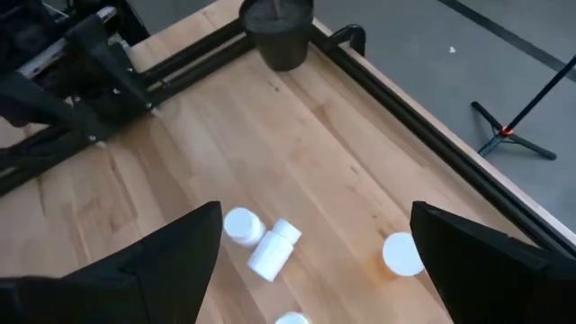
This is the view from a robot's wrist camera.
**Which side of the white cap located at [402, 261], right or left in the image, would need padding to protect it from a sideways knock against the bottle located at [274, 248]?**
Left

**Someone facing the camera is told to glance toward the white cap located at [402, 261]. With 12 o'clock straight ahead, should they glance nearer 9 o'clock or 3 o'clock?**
9 o'clock

